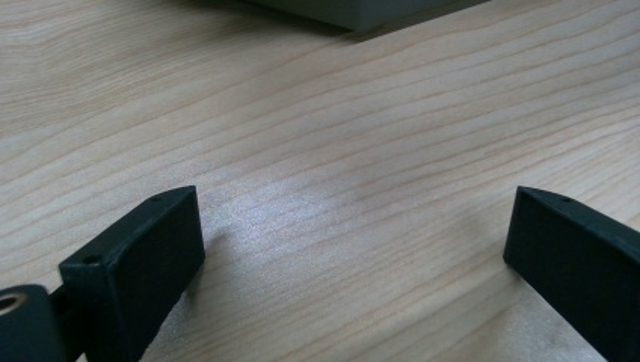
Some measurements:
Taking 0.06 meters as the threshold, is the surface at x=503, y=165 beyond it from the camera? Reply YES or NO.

YES

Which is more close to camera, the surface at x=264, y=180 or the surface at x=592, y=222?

The surface at x=592, y=222

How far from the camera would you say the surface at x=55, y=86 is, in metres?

Approx. 0.137 meters

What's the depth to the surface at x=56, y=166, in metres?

Approx. 0.118 meters

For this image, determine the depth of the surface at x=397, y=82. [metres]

Approx. 0.137 meters

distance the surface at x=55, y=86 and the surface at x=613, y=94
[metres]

Approx. 0.231 meters

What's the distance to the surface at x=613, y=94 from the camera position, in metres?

Approx. 0.133 meters

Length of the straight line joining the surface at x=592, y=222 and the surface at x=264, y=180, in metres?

Approx. 0.090 meters

